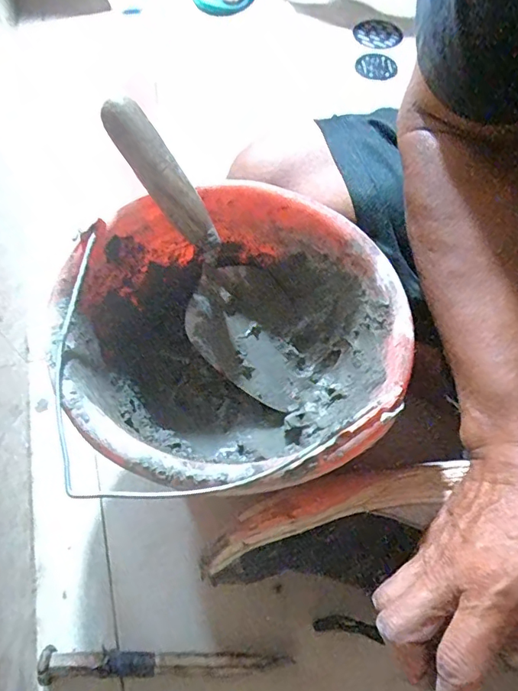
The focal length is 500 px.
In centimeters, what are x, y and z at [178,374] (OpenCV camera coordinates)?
(-7.0, 2.5, 42.9)

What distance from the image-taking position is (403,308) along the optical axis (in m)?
0.342

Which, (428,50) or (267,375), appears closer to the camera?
(428,50)

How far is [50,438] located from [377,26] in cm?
77.2

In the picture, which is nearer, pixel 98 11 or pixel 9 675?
pixel 9 675

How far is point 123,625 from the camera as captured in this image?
39.1cm

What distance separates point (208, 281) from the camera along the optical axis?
16.68 inches

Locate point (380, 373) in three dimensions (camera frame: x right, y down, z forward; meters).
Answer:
(0.083, 0.019, 0.341)

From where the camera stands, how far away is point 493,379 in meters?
0.317

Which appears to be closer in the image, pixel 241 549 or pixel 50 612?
pixel 241 549

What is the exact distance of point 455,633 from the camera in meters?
0.261

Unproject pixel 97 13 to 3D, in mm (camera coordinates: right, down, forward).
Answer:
(-253, -519, 777)

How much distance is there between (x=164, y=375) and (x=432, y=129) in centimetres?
27.6

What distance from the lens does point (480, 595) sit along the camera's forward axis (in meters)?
0.260

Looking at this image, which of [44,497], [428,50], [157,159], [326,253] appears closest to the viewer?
[428,50]

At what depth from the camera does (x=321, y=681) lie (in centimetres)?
37.6

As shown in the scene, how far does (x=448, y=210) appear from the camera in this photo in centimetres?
33.6

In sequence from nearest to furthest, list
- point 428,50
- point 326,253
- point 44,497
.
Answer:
point 428,50
point 326,253
point 44,497

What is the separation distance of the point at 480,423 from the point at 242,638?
0.802ft

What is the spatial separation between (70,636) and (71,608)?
0.020 m

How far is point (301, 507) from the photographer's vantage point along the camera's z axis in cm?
32.7

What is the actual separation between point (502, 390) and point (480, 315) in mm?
51

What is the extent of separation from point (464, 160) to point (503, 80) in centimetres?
4.8
